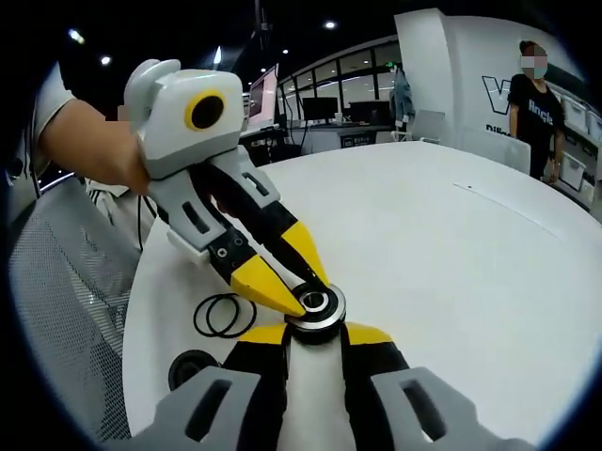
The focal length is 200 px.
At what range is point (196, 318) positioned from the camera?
13.9 centimetres

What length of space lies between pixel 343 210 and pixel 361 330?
0.20 metres

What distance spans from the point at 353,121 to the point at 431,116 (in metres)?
0.97

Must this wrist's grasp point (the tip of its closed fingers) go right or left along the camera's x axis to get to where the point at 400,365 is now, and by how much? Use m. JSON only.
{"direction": "right", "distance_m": 0.031}

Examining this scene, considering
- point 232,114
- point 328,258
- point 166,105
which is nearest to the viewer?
point 166,105

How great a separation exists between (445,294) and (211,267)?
23.0 cm

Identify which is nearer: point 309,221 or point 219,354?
point 219,354

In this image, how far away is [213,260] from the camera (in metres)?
0.11

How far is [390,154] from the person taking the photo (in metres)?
0.57

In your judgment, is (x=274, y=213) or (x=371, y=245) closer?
(x=274, y=213)

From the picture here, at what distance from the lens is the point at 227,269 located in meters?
0.10

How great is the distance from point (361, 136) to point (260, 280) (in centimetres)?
214.3

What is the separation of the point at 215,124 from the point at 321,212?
19.0 centimetres

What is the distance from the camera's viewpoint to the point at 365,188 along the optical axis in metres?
0.34

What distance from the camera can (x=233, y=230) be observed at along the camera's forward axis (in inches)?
4.52

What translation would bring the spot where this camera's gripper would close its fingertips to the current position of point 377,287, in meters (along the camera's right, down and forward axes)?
(0.052, -0.016, 0.027)

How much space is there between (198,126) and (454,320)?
21.9 cm

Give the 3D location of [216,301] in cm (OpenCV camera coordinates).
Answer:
(-8.2, 6.2, 15.6)

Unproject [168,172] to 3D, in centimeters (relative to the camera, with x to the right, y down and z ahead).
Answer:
(-9.2, -3.9, 10.4)

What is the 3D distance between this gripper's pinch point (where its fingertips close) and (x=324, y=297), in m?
0.02

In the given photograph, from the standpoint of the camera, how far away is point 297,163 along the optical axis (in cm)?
55.1

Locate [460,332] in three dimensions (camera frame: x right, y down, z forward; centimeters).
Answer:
(10.9, 7.3, 9.8)

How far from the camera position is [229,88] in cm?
9.3

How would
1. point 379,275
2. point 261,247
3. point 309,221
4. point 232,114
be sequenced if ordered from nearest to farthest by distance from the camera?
point 232,114 < point 379,275 < point 261,247 < point 309,221

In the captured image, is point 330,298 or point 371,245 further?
point 371,245

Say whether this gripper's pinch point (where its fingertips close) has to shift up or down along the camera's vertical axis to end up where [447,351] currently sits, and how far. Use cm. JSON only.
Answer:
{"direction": "down", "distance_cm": 1.8}

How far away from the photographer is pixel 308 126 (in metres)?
2.18
